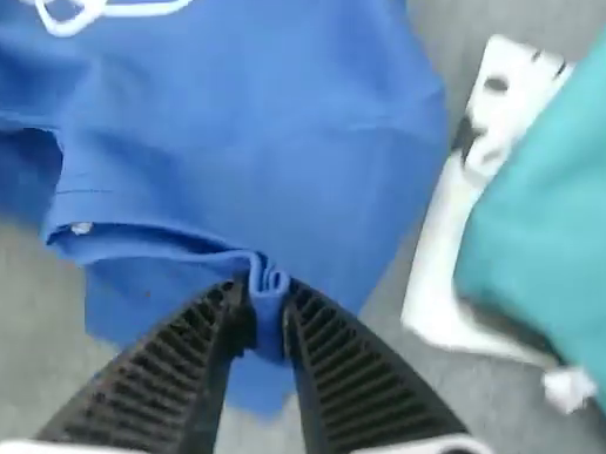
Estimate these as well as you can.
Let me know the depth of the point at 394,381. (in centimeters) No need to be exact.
10

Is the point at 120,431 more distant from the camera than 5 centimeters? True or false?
True

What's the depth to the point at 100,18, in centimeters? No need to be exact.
24

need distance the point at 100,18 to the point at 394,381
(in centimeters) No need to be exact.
22

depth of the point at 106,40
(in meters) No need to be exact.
0.24

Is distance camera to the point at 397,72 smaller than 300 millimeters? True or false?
True

